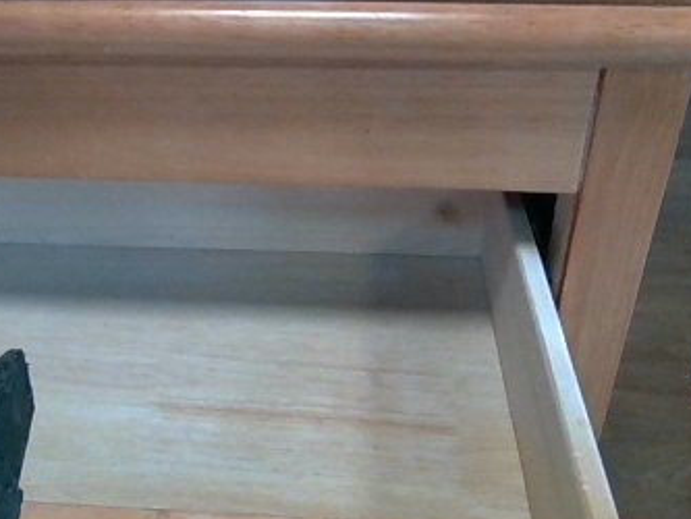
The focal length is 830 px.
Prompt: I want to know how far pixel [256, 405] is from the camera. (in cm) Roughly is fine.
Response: Close to 42 cm.

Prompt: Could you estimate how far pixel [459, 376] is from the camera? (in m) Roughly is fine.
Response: Close to 0.44 m.

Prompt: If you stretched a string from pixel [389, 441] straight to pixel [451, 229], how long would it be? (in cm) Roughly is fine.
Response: Straight line: 15 cm.

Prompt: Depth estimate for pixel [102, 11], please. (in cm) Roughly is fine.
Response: I'd estimate 32 cm.

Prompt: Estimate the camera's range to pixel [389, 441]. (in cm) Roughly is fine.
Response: I'd say 40 cm.

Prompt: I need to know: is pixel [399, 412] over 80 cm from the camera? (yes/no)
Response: no

